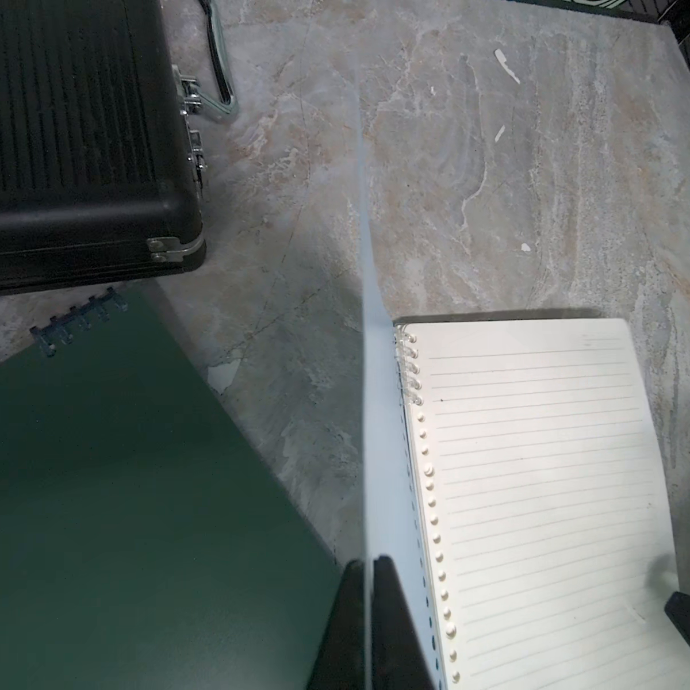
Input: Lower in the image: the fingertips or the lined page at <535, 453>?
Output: In the image, the fingertips appear lower than the lined page at <535, 453>.
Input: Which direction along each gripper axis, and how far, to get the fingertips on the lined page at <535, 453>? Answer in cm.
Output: In the end effector's own frame, reaching the lined page at <535, 453> takes a move of 11.2 cm right, 8.9 cm down and 14.1 cm forward.
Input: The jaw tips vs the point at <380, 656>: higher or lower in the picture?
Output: The jaw tips are higher in the picture.
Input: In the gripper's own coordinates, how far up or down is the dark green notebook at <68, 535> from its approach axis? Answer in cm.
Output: The gripper's vertical error to the dark green notebook at <68, 535>, expressed in its own frame, is 6.6 cm down.
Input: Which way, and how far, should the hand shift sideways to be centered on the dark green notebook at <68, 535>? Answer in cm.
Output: 14.2 cm left to line up with the dark green notebook at <68, 535>.
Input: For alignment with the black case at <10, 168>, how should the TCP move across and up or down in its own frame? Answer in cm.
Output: Aligning the claw with the black case at <10, 168> in the tool frame takes 15.0 cm left and 7.9 cm up.
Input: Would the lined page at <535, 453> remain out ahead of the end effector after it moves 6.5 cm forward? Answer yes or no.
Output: Yes.
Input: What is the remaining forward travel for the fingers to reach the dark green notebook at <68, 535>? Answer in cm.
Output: 6.3 cm in the pointing direction.
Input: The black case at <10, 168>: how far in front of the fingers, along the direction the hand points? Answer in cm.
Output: Looks like 11.3 cm.
